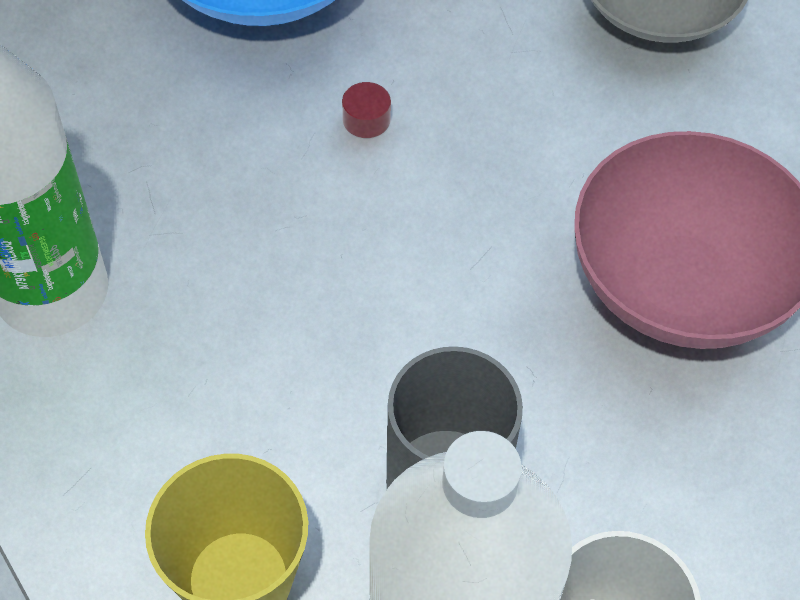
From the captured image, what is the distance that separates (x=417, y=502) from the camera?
586 mm

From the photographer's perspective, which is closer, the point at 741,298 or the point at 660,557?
the point at 660,557

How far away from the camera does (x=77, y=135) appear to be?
1.019m

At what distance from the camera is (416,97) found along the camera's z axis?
1.042 metres

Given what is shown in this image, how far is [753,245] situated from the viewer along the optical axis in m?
0.965

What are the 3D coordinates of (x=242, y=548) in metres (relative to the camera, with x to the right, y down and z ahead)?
(-0.095, 0.149, 0.854)

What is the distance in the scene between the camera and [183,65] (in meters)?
1.054

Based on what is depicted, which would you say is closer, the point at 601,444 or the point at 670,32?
the point at 601,444

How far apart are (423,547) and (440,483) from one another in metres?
0.031

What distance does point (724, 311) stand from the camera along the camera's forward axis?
94.5 centimetres

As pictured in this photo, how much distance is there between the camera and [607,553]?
777mm

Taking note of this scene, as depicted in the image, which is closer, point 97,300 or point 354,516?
point 354,516

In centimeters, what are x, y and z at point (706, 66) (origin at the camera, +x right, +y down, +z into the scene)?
(22.9, -17.4, 106.2)

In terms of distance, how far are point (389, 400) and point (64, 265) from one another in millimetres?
231

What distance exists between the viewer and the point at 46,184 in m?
0.811

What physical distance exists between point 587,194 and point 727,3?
0.241m

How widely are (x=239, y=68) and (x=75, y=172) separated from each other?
23.7 centimetres
